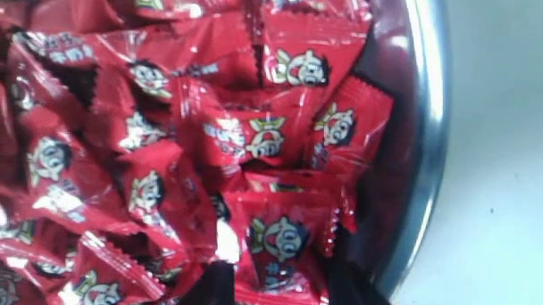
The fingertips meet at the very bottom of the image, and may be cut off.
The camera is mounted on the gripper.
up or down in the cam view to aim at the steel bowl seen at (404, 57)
Up.

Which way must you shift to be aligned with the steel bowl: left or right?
Right.

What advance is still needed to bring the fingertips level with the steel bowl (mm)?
About 14 mm.

